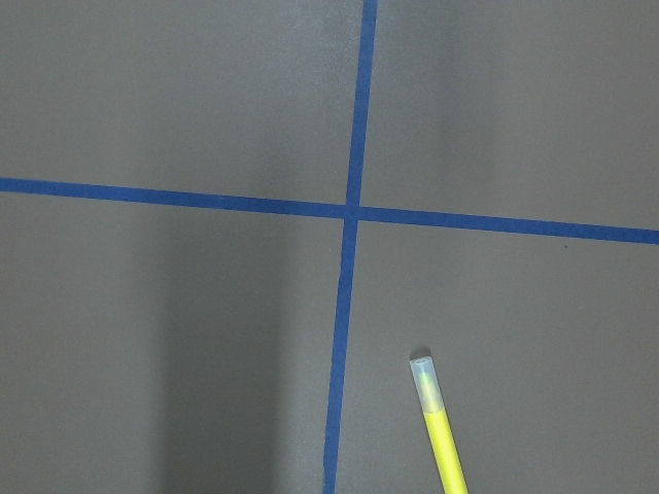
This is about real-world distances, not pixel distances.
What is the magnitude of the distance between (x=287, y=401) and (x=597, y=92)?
0.311 m

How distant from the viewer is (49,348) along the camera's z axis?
13.49 inches

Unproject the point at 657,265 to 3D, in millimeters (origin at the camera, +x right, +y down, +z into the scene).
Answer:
(231, 14, 334)

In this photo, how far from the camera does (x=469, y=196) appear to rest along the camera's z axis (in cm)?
33.7

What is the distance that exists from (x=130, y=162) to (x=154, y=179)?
2.2 cm

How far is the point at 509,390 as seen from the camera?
0.336 meters

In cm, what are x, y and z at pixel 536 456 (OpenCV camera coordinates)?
(14.7, 15.0, 33.6)

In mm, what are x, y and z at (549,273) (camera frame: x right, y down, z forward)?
(155, 20, 336)

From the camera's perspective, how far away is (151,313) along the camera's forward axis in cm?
34.1

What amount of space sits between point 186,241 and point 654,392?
0.349 m

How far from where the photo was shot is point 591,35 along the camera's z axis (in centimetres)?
33.5

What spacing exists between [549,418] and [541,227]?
0.443 feet

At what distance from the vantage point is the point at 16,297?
343 mm

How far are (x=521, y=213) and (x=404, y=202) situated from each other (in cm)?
8.3

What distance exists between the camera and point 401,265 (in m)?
0.338

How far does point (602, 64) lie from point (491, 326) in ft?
0.662

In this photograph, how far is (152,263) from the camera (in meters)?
0.341

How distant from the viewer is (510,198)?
0.336 m
